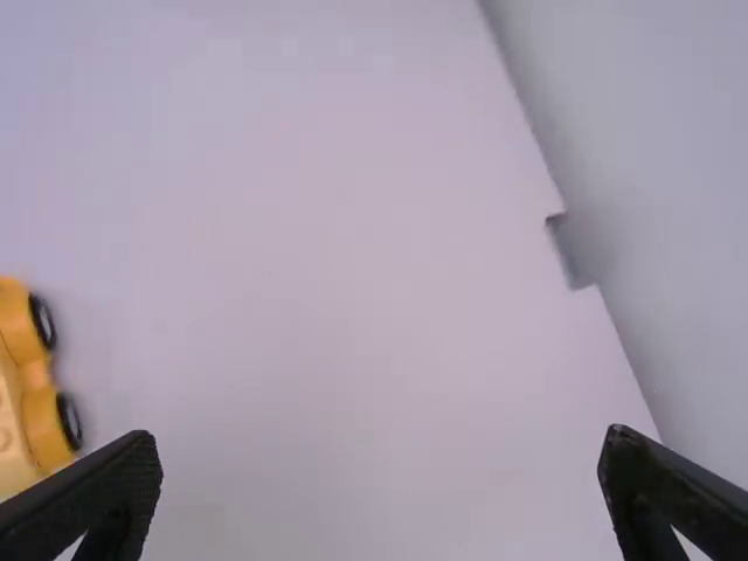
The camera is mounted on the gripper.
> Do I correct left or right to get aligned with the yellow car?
left
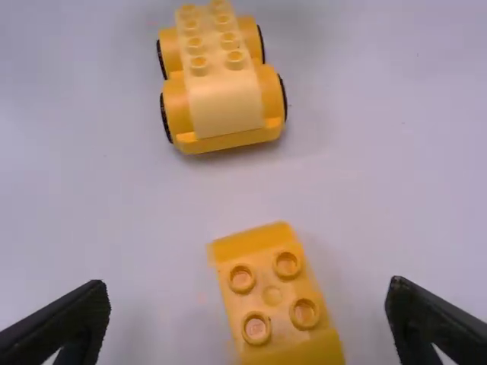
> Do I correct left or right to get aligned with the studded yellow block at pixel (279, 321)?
right
